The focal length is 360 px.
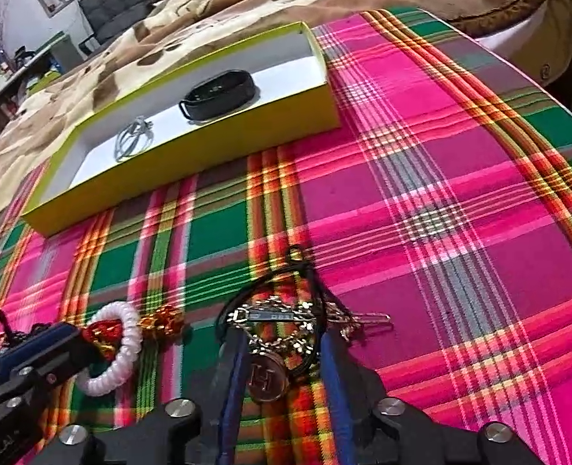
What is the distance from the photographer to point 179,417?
0.235ft

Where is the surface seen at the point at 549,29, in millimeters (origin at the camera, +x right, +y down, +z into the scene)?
(513, -405, 466)

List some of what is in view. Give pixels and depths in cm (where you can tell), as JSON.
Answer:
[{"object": "yellow box", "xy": [191, 151], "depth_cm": 22.5}, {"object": "black hair tie", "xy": [284, 276]}, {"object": "round pendant", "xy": [268, 376], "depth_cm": 12.6}]

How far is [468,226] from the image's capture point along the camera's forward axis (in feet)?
0.468

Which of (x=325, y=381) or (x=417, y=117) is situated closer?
(x=325, y=381)

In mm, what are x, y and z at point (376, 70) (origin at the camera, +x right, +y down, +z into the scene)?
(71, -128, 254)

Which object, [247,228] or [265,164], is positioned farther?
[265,164]

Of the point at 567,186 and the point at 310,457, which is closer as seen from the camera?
the point at 310,457

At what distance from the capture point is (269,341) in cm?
13.8

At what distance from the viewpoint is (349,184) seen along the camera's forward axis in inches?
7.20

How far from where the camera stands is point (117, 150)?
1.035 ft

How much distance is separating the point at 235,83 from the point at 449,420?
30.1 cm

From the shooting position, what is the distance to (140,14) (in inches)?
74.56

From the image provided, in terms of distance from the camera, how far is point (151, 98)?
33.9 centimetres

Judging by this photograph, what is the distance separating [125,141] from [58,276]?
160 millimetres

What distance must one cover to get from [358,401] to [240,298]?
88mm

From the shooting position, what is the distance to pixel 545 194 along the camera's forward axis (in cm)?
13.7

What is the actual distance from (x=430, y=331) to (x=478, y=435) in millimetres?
59
